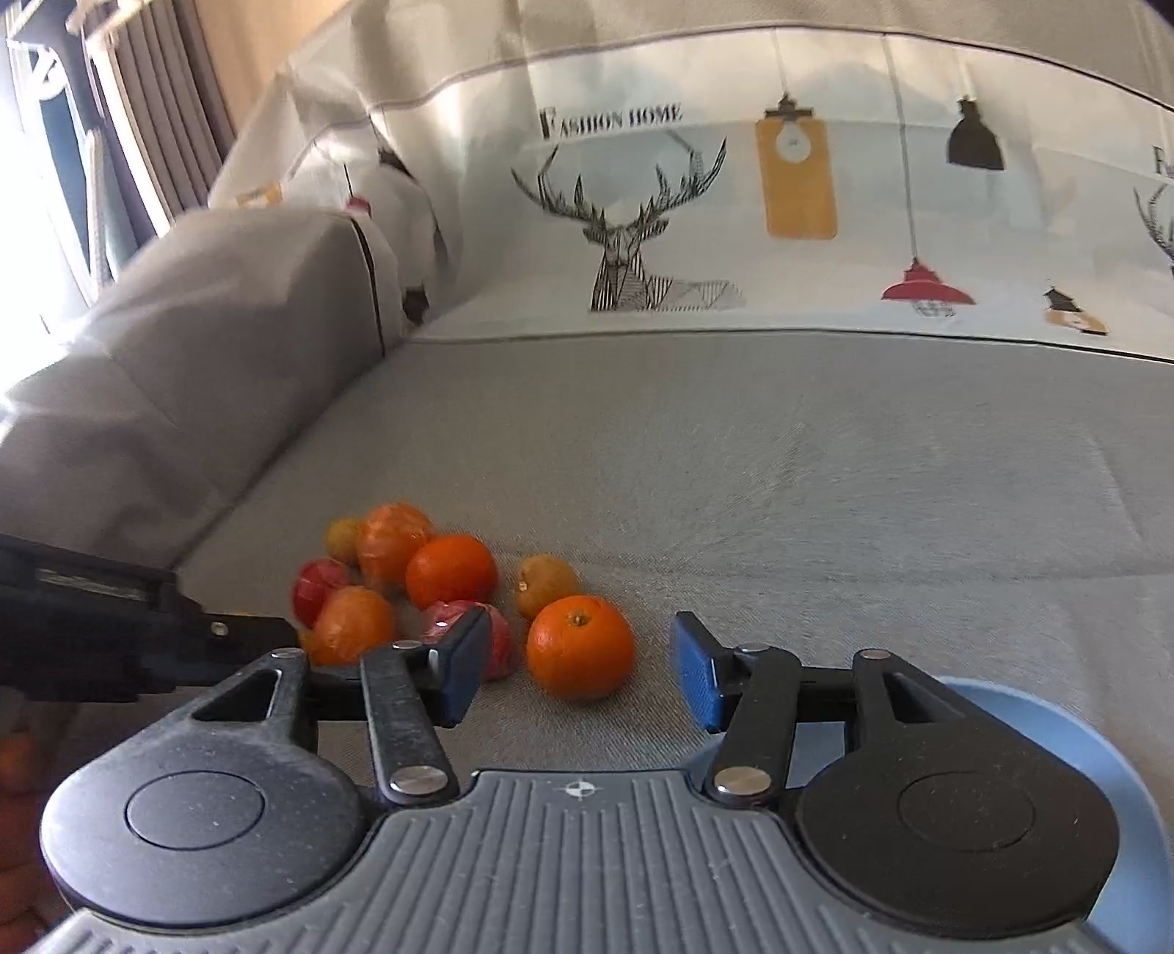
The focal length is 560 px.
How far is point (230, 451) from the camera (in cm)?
28.7
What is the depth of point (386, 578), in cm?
22.9
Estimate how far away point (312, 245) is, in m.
0.320
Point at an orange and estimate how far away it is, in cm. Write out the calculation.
Location: (580, 647)
Edge pixels: (526, 647), (634, 647)
Apparent span = 634 - 526 = 108 px
Physical span ≈ 3.7 cm
Depth = focal length · physical span / apparent span = 560 · 3.7 / 108 = 19.2 cm
